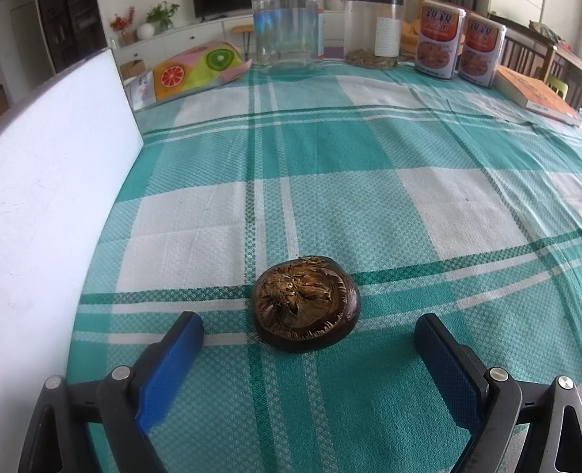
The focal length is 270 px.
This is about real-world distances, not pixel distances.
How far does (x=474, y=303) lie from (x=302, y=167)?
13.2cm

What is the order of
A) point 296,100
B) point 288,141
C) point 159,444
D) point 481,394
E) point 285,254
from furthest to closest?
point 296,100
point 288,141
point 285,254
point 159,444
point 481,394

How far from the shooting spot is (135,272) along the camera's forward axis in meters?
0.13

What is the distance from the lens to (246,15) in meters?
1.79

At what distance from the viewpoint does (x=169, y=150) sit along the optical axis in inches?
7.99

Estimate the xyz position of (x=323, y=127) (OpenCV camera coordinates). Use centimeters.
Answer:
(2.5, -8.9, 20.8)

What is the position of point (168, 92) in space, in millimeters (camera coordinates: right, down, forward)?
(-145, -168, 264)

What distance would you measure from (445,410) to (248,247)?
0.395 feet

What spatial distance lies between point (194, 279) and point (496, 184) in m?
0.21

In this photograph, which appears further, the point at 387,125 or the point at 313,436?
the point at 387,125

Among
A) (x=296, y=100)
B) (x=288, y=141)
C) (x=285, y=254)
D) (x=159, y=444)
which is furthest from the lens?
(x=296, y=100)

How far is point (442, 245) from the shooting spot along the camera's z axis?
0.13 meters

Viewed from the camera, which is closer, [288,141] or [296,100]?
[288,141]

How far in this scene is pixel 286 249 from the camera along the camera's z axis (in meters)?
0.14

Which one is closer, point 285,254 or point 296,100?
point 285,254

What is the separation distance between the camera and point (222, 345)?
107 mm

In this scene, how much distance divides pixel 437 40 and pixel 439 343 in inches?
15.10

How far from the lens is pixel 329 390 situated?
0.09 meters

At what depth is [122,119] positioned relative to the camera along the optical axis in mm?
174

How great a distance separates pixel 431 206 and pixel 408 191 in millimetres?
18

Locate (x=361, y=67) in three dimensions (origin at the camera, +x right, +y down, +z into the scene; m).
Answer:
(0.093, -0.231, 0.312)

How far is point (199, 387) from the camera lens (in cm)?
9.6

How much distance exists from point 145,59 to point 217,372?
2.87 metres
